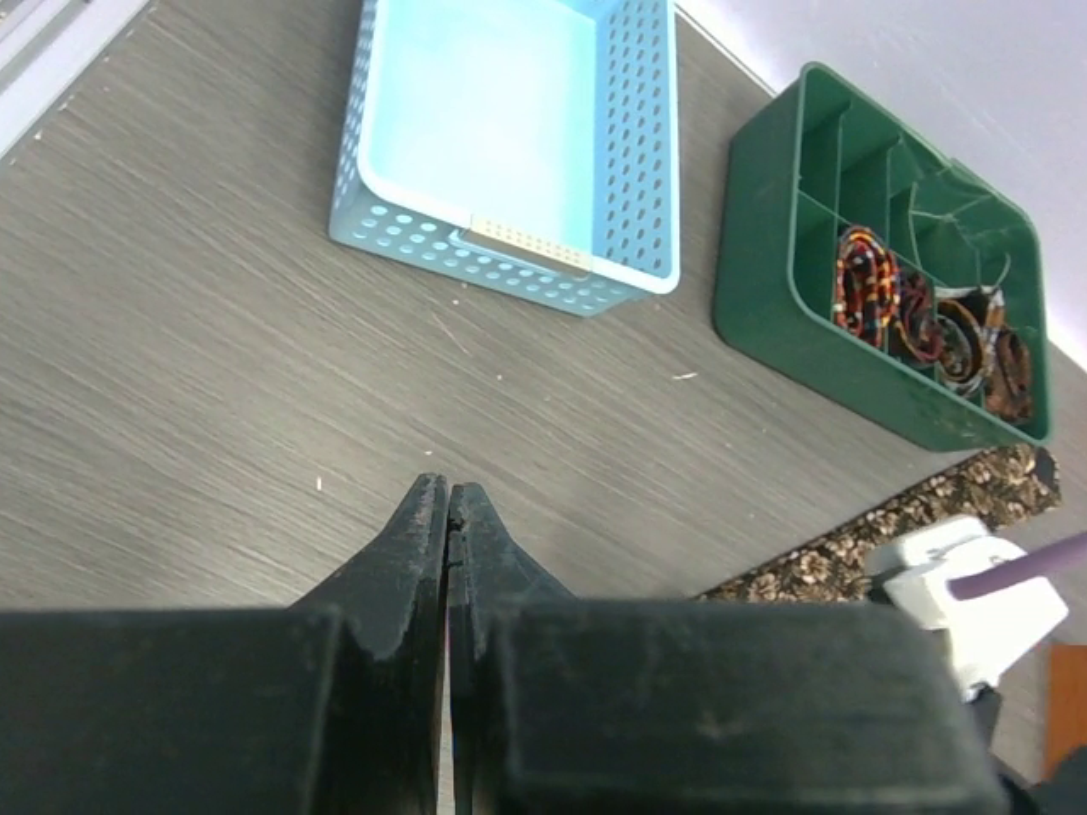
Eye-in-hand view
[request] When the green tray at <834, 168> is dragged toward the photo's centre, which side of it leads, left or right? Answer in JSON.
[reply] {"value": "left"}
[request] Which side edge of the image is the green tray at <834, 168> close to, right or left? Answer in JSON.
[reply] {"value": "right"}
